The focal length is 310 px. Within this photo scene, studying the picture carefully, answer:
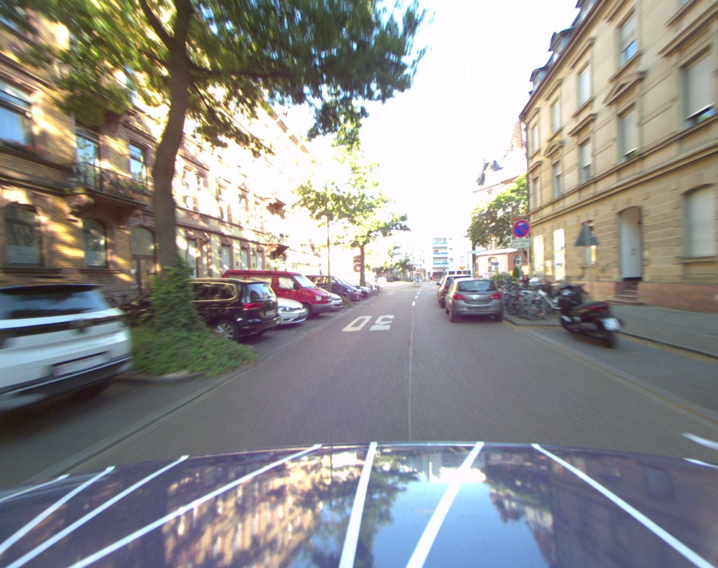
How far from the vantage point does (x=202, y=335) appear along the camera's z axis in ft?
22.4

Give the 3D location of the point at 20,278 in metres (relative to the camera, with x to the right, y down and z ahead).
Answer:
(-10.04, -0.15, 9.89)

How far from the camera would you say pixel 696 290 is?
871cm

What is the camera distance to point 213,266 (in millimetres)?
18882

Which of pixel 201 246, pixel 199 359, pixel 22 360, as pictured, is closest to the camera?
pixel 22 360

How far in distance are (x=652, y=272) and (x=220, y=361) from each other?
542 inches

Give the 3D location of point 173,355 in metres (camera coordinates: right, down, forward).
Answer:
(-3.24, 1.26, 5.70)

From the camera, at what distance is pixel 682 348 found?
228 inches

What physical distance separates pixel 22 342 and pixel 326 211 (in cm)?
1435

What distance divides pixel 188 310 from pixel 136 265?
9.98 m

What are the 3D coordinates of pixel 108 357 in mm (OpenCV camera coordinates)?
(-3133, 923, 4123)

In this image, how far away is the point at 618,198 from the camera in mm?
12123

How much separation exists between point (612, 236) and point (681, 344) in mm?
8404

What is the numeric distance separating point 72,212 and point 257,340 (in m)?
8.21

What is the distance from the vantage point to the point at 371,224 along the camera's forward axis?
1145 inches

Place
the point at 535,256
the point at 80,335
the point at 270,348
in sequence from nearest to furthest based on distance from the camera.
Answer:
the point at 80,335 < the point at 270,348 < the point at 535,256

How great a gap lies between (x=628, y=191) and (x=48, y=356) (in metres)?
16.3

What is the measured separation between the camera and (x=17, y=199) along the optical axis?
9915mm

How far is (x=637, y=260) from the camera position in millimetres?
12206

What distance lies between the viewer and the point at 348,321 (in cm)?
1283

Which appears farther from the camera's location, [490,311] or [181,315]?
[490,311]

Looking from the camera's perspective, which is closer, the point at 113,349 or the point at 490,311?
the point at 113,349

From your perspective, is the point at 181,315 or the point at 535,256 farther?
the point at 535,256
